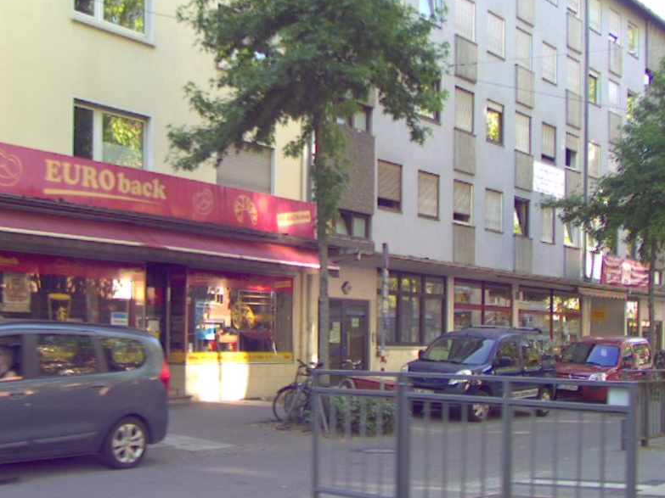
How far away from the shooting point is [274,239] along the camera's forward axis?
18.9 meters

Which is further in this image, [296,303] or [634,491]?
[296,303]

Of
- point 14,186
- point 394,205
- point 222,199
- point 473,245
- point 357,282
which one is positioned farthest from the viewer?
point 473,245

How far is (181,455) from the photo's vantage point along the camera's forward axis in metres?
10.3

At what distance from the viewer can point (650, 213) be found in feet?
92.8

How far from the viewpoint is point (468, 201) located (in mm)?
27512

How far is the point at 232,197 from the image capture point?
58.5ft

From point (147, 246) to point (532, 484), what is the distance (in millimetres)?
8990

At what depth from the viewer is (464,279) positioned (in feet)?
97.6

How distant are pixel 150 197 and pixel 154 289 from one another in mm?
2564

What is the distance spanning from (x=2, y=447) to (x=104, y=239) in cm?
664

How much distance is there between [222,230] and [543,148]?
56.0 ft

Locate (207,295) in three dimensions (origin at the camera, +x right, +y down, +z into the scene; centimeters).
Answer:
(-331, 117, 2229)

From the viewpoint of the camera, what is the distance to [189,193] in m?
16.8

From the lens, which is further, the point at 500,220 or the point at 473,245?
the point at 500,220

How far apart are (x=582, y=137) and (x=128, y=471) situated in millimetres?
28676

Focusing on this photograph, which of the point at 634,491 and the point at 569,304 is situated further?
the point at 569,304

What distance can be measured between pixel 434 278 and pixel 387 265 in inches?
108

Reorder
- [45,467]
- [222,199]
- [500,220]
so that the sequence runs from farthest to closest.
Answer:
[500,220] > [222,199] > [45,467]

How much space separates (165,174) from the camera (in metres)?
16.3

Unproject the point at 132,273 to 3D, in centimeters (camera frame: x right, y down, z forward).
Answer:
(-397, 43, 1652)

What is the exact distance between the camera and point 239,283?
19026mm

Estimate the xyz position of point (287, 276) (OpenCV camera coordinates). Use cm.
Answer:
(-109, 64, 2035)
